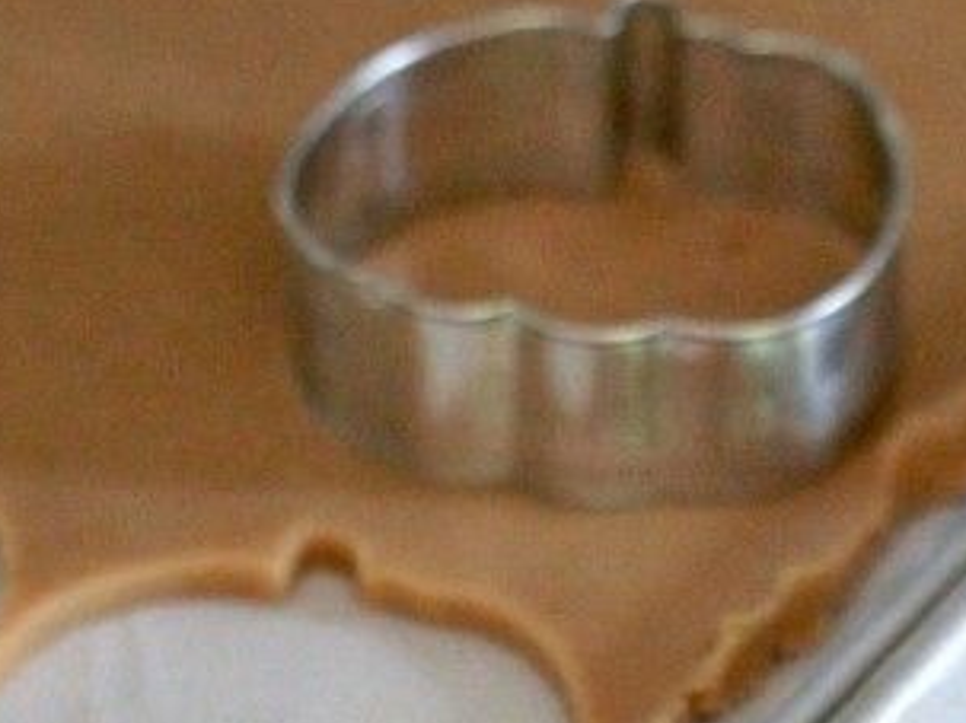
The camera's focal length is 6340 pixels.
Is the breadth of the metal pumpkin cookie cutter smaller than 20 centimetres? Yes
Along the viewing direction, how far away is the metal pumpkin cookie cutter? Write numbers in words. Eighty-six centimetres
